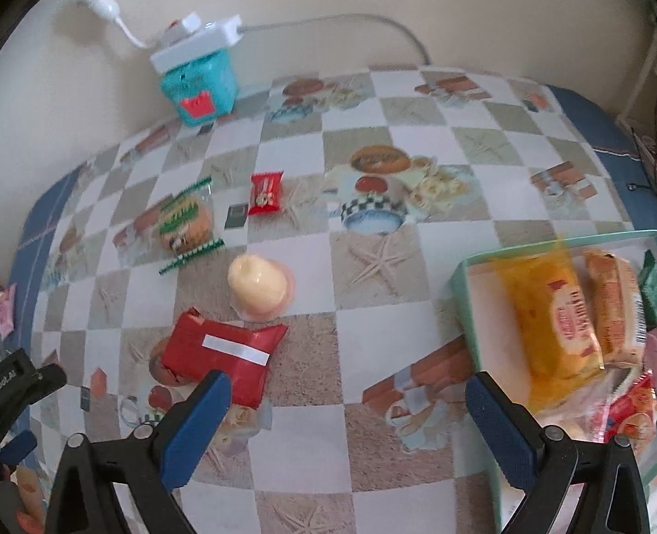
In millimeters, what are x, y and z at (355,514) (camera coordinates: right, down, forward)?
(14, 155, 127)

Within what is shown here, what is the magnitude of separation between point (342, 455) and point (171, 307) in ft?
0.567

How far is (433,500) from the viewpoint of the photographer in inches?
4.85

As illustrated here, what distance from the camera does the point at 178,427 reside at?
6.5cm

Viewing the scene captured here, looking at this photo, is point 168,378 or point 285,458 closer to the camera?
point 285,458

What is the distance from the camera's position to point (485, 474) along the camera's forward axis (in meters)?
0.124

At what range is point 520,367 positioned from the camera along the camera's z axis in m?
0.148

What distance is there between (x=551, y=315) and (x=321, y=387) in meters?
0.147

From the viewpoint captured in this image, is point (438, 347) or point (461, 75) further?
point (461, 75)

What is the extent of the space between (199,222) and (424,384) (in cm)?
20.6

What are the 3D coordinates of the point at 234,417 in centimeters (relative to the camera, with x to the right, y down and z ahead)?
(-6.6, 10.1, 16.4)

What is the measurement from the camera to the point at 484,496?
0.117 metres

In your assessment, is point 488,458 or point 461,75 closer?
point 488,458

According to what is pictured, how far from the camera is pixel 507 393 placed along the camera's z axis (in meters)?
0.143

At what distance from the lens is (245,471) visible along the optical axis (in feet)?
0.481

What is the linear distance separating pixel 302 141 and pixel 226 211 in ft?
0.337

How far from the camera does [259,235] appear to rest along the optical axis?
0.725ft

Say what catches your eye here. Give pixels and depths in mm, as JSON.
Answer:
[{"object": "teal box", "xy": [199, 88], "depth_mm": 262}, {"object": "small red sweet wrapper", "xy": [266, 193], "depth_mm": 217}, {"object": "green-rimmed tray", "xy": [460, 296], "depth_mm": 163}, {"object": "small pale yellow cup", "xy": [259, 287], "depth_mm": 170}, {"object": "red packet", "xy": [225, 356], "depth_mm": 156}, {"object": "checked worktop", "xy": [387, 507], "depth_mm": 126}]
